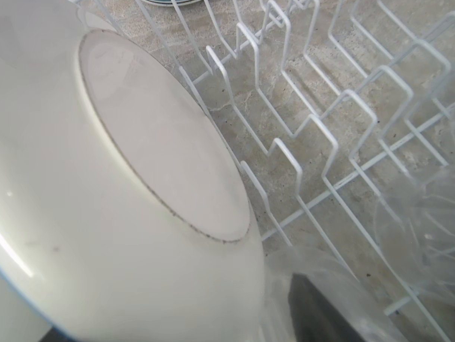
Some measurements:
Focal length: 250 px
If the robot was trying to centre the dish rack seen at (329,59), did its aim overshoot to the left? yes
Suppose another picture is butted against this photo's right edge. Is the white dish seen at (34,153) nearer that shared border than the opposite edge? no
